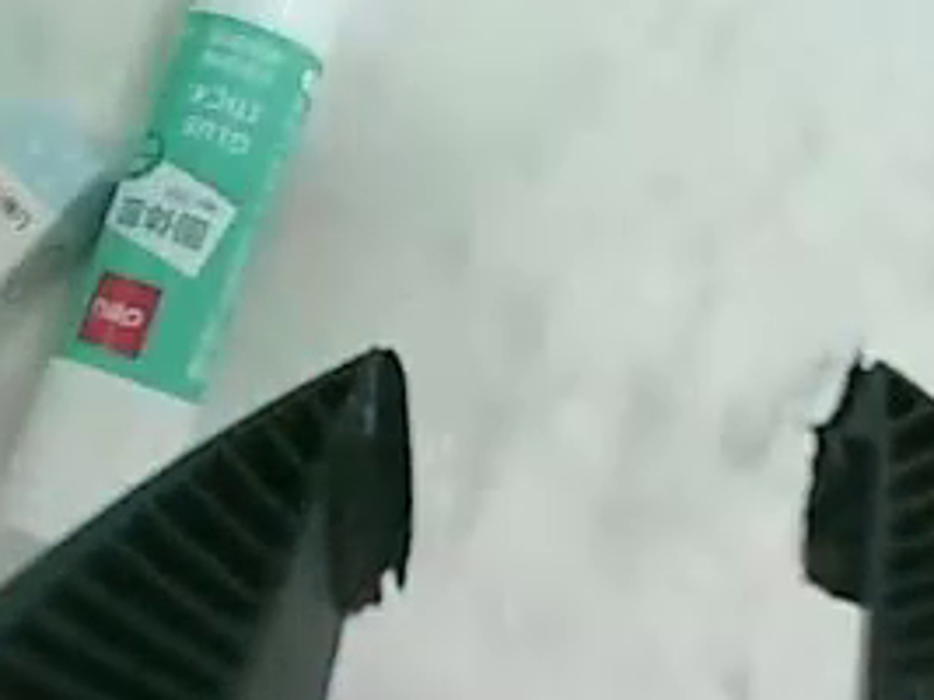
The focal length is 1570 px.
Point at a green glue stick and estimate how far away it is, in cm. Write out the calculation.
Position in the image: (124, 383)
Edges: (106, 219), (244, 272)
Size in pixels = √((244 - 106)² + (272 - 219)²) = 148 px
Real size ≈ 1.9 cm
Depth = focal length · real size / size in pixels = 1570 · 1.9 / 148 = 20.2 cm
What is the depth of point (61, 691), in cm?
9.4
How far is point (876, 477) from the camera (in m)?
0.117
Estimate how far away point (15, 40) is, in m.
0.228
